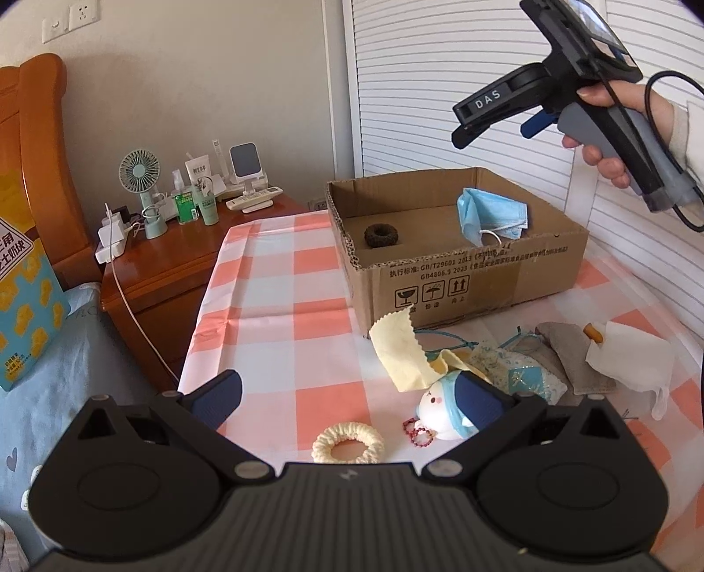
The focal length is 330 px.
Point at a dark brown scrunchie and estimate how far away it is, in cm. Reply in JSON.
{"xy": [381, 235], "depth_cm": 41.2}
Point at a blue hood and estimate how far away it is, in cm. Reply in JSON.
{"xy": [442, 412], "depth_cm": 19.1}
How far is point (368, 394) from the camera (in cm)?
25.0
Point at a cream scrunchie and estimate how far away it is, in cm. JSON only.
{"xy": [349, 442], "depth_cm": 21.5}
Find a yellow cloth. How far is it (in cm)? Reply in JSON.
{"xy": [398, 352], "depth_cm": 21.4}
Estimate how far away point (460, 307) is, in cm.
29.0
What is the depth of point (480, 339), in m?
0.28
